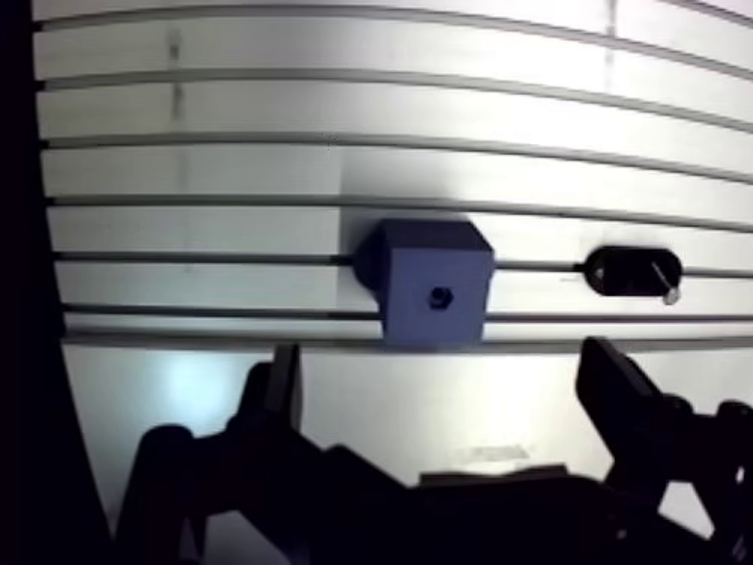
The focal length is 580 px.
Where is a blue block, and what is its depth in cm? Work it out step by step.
Position in the image: (423, 263)
Endpoints: (423, 221), (423, 347)
Apparent size = 347 - 221 = 126 px
Real size ≈ 9.6 cm
Depth = focal length · real size / apparent size = 580 · 9.6 / 126 = 44.2 cm
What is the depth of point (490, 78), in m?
0.421
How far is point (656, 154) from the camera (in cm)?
44.1
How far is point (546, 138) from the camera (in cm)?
43.6
